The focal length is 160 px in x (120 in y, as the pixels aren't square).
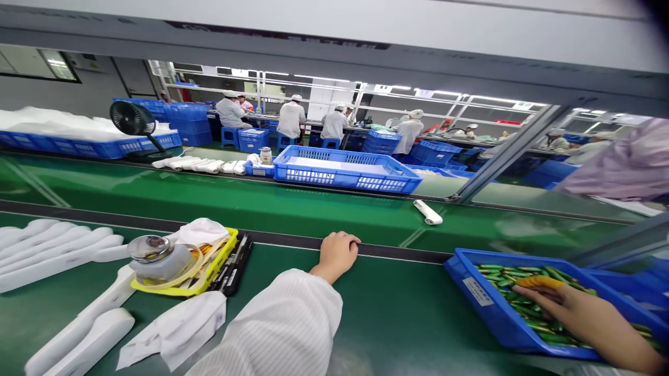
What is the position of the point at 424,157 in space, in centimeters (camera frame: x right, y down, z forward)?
(178.0, -81.3, 368.1)

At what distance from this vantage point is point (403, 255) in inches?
16.69

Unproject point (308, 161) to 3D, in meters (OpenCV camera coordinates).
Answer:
(-0.155, -0.204, 0.939)

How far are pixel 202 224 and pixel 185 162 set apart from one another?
0.576 metres

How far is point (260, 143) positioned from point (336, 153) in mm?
2606

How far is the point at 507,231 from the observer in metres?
1.571

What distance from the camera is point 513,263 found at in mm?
446

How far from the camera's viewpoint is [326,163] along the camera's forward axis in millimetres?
971

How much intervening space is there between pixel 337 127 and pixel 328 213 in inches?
116.24

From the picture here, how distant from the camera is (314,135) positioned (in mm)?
4454

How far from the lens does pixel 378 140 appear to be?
3.071 metres

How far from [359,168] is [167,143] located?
3.808 ft

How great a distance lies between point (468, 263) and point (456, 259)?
0.030 meters

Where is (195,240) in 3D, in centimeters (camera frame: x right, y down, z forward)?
(-26.2, 13.3, 27.2)

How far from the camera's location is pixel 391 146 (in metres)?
3.299

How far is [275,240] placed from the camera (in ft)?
1.235

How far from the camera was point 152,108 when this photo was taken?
2.205 metres
